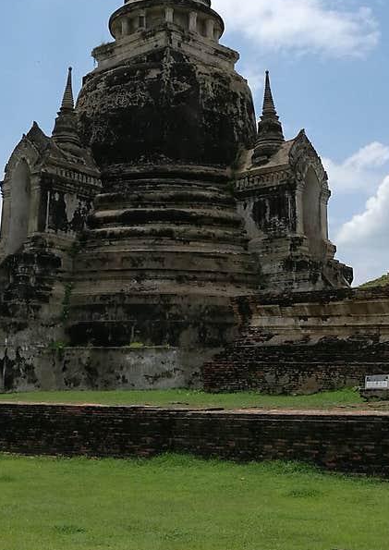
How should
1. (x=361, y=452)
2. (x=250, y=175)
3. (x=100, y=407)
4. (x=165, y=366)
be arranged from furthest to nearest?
(x=250, y=175), (x=165, y=366), (x=100, y=407), (x=361, y=452)

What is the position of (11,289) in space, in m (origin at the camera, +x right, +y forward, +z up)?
(-4.65, 21.31, -0.36)

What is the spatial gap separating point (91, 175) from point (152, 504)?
1631 cm

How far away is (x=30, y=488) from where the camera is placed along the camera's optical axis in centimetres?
1020

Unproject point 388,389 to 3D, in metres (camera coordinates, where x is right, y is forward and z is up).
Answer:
(2.91, 12.84, -1.70)

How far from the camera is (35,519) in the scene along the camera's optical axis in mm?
8259

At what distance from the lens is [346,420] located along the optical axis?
32.3 ft

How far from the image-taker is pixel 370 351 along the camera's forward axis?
14.7 meters

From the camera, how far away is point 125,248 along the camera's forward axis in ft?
72.8

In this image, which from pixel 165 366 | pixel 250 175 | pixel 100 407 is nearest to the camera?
pixel 100 407

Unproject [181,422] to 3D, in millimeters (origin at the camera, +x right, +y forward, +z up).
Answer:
(-179, 11615, -1990)

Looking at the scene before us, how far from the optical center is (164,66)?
24811 millimetres

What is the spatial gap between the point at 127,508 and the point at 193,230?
47.0 ft

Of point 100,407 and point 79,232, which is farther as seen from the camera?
point 79,232

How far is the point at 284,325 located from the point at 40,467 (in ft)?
23.4

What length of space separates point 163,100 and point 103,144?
7.43ft

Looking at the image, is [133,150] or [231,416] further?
[133,150]

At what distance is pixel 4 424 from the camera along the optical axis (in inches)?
540

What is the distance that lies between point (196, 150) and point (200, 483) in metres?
16.1

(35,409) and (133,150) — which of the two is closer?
(35,409)

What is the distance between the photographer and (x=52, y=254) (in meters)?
22.2

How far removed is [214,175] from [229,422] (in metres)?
14.2

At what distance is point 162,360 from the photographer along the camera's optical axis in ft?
65.2
